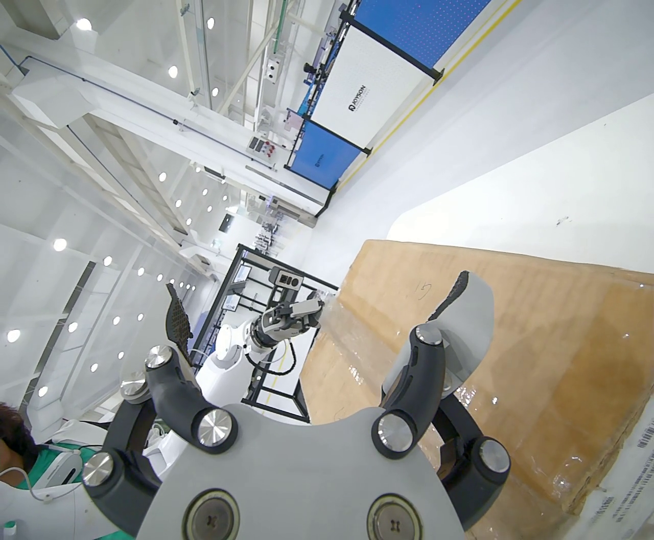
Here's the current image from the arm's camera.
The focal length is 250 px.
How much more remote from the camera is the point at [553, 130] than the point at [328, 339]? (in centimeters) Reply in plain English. Something like 66.9cm.
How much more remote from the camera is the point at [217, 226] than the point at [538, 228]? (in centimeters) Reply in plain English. Something like 574.6cm.
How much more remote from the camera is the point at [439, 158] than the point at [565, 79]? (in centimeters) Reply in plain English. Something like 82.7cm.
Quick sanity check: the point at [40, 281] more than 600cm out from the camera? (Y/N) N
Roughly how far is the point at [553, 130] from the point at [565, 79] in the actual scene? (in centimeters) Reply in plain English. Roughly 28.8cm.
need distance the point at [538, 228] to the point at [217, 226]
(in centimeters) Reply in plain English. 639.1cm
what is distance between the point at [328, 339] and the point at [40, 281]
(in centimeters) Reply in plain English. My estimate is 497.8cm.
